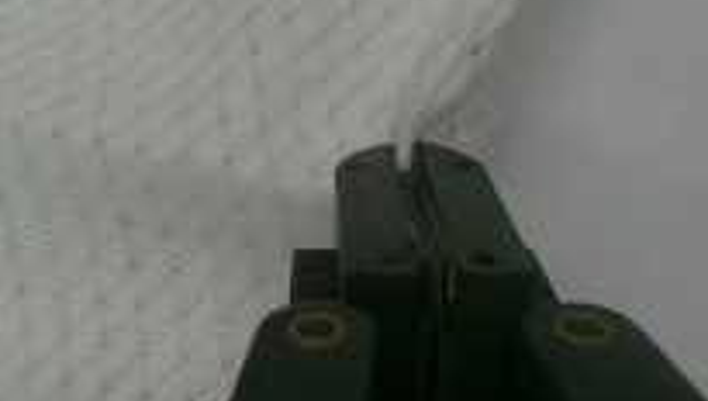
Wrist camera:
- The spot at (626, 167) vs the spot at (288, 233): how much deeper into the scene is the first? Roughly is fine. Don't use digits.
- Twenty-five millimetres.
- What distance is the spot at (18, 140) from the camera at? Roughly is fine. Don't use digits.
- One hundred twenty-two millimetres.
- distance from camera to the spot at (461, 105)? Roughly is fine. Don't use digits.
- One hundred eighteen millimetres.
- the depth at the spot at (153, 70)? Roughly is fine. Don't use digits.
- One hundred thirty millimetres.
- Estimate the distance that separates the spot at (326, 184) and the spot at (112, 126). Roughly is fine. Don't use digits.
- Thirty-eight millimetres.
- camera to the spot at (326, 184) distance pls
Roughly is fine. Don't use digits.
- One hundred thirteen millimetres.
- Tell me the distance from the camera to the spot at (112, 126). Roughly is fine. Don't use digits.
- One hundred twenty-two millimetres.
